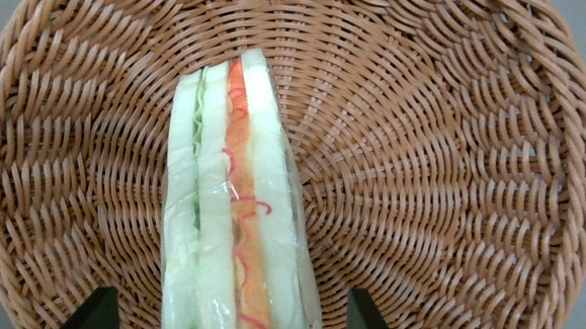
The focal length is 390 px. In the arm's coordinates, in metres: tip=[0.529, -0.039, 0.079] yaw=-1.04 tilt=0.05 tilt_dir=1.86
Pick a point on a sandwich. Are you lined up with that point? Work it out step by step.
Sandwich: pixel (237, 254)
Spot straight below the gripper: (235, 294)
Offset right in the image ≈ 0.004 m
Offset up in the image ≈ 0.028 m
Image right, in the arm's axes = (cos(yaw), sin(yaw)) = (cos(-1.04), sin(-1.04)) = (0.506, -0.862)
Image up, in the arm's axes = (-sin(yaw), cos(yaw)) = (0.862, 0.506)
Move = offset right * image right + offset up * image up = 0.004 * (0.506, -0.862) + 0.028 * (0.862, 0.506) = (0.026, 0.011) m
Target = tip + move = (0.529, -0.039) + (0.026, 0.011) = (0.555, -0.028) m
Distance to move = sqrt(0.026^2 + 0.011^2) = 0.028 m
Lined up (within 0.02 m)? 0.028 >= 0.02, so no
